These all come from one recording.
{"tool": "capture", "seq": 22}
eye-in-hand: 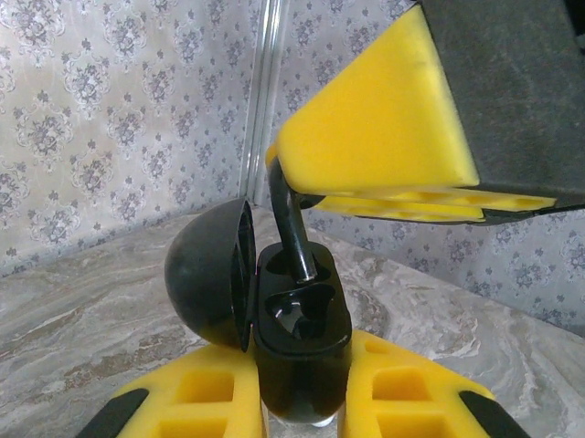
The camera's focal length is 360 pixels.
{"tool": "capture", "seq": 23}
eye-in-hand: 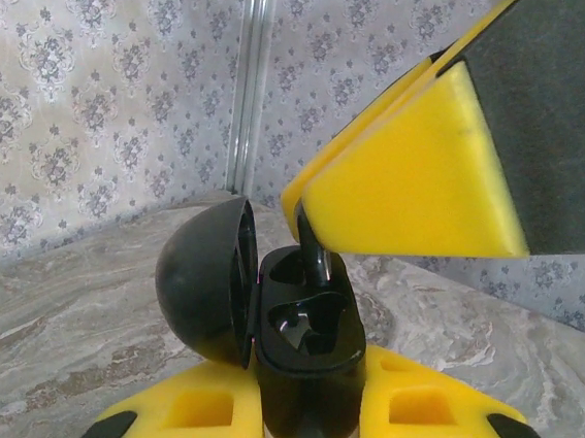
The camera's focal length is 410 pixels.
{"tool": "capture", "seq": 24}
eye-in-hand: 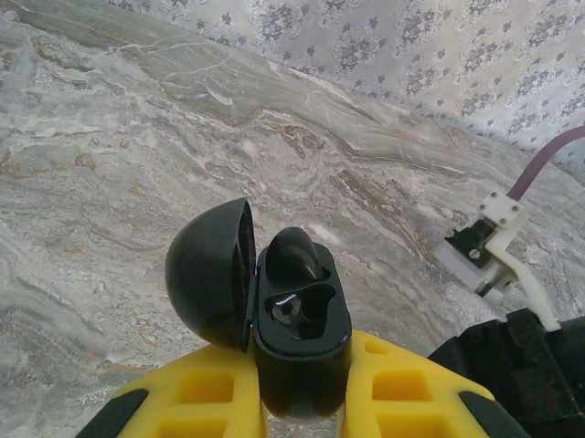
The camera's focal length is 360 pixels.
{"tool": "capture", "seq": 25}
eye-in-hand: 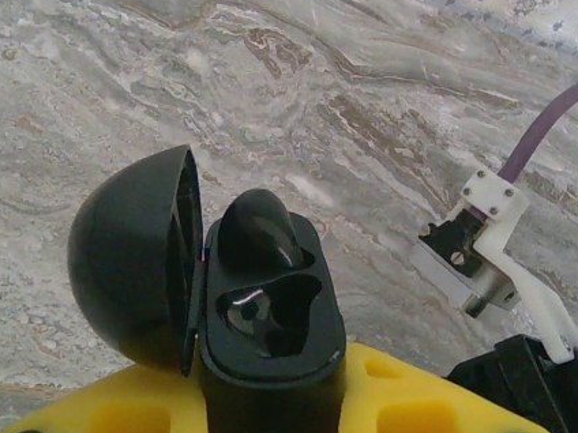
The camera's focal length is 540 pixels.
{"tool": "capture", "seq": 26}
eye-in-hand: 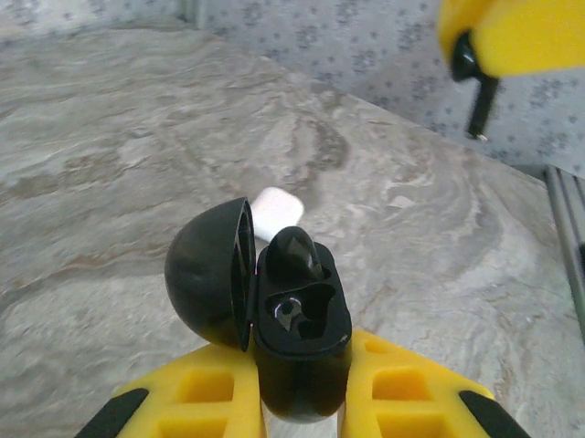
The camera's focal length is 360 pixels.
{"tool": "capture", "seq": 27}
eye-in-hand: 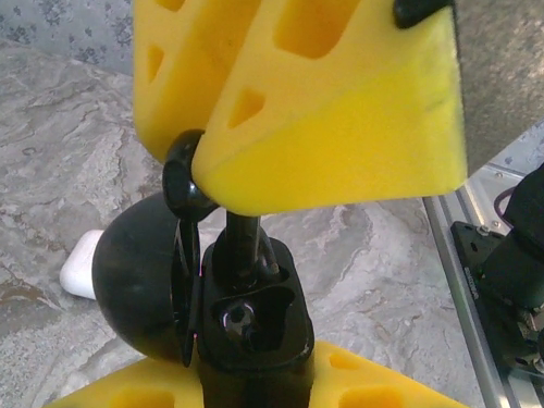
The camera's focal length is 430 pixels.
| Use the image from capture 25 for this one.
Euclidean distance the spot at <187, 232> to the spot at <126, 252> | 0.023 metres. |
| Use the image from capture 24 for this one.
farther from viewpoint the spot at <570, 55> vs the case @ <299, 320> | The spot at <570, 55>. |
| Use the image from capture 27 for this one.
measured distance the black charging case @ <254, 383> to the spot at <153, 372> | 0.018 metres. |
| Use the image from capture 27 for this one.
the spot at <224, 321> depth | 0.073 metres. |
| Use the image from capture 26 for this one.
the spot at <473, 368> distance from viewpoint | 0.282 metres. |
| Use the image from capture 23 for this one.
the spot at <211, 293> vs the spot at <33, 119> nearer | The spot at <211, 293>. |
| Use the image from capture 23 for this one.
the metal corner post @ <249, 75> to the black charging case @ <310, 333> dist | 0.753 metres. |
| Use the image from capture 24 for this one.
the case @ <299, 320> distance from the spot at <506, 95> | 0.639 metres. |
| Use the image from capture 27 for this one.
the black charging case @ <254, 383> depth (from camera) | 0.064 metres. |
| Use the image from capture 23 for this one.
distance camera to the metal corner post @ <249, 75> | 0.768 metres. |
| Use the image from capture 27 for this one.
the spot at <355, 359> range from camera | 0.078 metres. |
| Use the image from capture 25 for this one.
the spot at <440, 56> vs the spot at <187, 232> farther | The spot at <440, 56>. |
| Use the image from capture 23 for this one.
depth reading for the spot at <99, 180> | 0.584 metres. |
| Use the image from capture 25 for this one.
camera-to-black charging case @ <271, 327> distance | 0.080 metres. |
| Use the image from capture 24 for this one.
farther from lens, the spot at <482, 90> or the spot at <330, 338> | The spot at <482, 90>. |
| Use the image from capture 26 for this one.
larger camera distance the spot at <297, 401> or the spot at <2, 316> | The spot at <2, 316>. |
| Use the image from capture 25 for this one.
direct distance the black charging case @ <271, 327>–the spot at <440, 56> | 0.457 metres. |
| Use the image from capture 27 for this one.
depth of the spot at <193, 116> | 0.074 metres. |
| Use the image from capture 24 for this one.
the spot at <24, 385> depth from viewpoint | 0.181 metres. |
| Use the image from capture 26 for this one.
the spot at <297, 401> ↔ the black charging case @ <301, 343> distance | 0.013 metres. |
